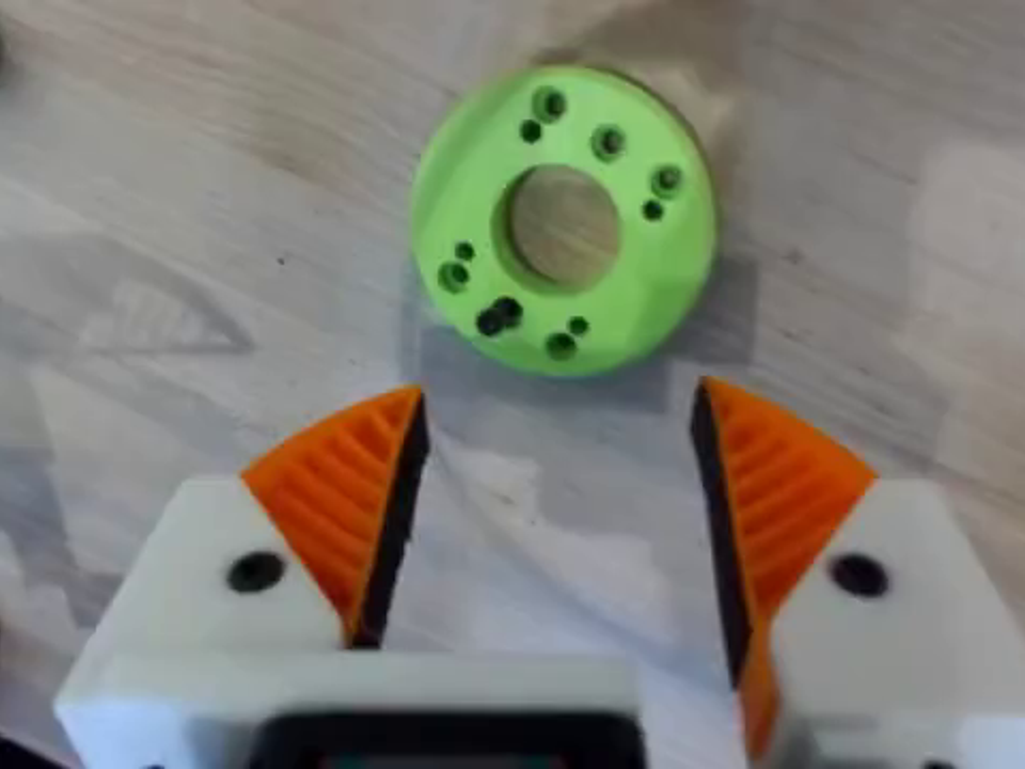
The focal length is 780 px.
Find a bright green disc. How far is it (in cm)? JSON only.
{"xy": [562, 116], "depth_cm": 21.4}
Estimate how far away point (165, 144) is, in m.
0.258
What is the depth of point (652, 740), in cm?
30.0
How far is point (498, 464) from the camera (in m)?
0.273
